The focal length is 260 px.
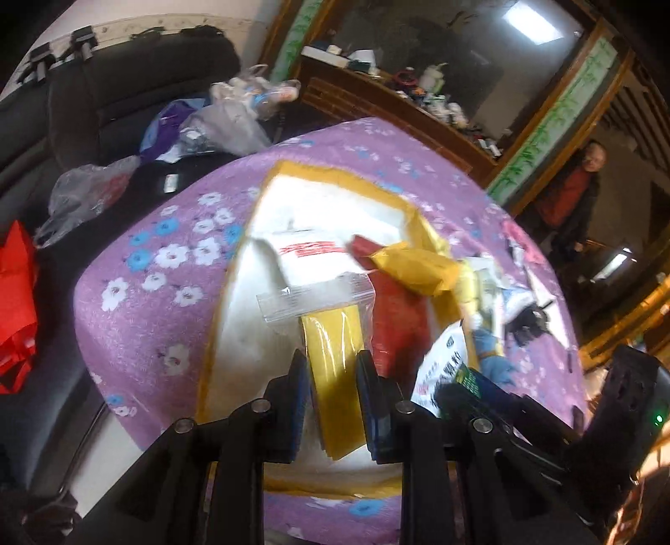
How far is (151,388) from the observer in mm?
127

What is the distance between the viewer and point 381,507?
0.138 metres

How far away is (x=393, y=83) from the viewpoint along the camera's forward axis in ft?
3.291

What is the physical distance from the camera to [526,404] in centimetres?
13.2

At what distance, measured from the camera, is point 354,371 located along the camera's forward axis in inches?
4.82

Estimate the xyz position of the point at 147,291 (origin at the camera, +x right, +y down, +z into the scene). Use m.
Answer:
(-0.136, 0.002, 0.156)

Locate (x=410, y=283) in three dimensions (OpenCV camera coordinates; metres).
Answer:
(0.072, -0.005, 0.223)

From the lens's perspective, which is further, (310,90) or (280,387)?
(310,90)

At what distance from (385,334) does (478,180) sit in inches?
54.59

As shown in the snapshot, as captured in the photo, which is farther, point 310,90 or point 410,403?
point 310,90

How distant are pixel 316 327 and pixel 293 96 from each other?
123.9 cm

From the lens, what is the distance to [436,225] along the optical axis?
38.5 cm

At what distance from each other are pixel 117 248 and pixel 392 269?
0.250 m

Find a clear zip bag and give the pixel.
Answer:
(331, 319)

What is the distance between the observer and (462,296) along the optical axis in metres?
0.279

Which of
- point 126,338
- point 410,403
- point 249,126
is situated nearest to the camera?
point 410,403

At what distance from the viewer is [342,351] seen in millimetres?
123

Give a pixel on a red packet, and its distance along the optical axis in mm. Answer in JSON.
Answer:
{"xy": [398, 319], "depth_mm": 207}

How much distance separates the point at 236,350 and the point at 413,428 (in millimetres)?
128
